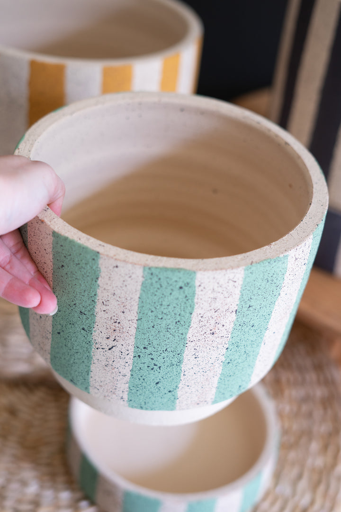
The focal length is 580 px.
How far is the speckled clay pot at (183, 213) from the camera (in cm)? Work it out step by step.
Edge pixels: (170, 94), (170, 425)
True size ≈ 27.7 cm
Apparent size = 425 − 94 = 331 px
Depth = focal length × true size / apparent size = 580 × 27.7 / 331 = 48.5 cm
